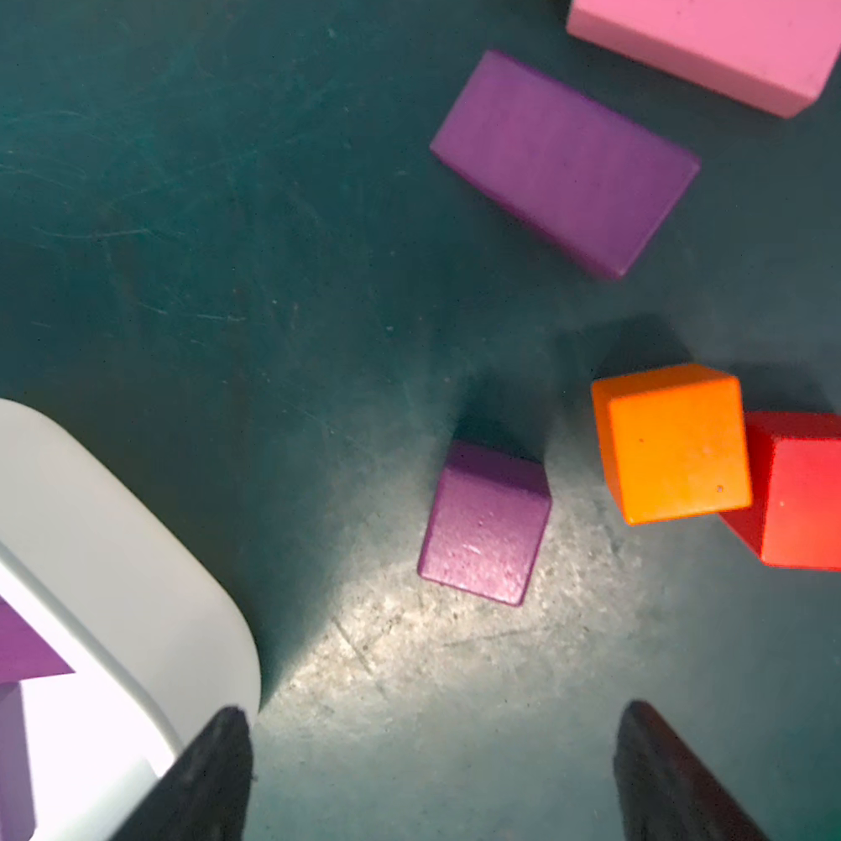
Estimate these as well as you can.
1. Distance of the purple cube at (556, 155) from the lens, in m?
Somewhere near 0.137 m.
2. Camera distance of the red cube at (831, 470), in m?
That's 0.128 m.
3. how long is the thing, the purple cube at (556, 155)
(in m)
Best guess, 0.062 m.
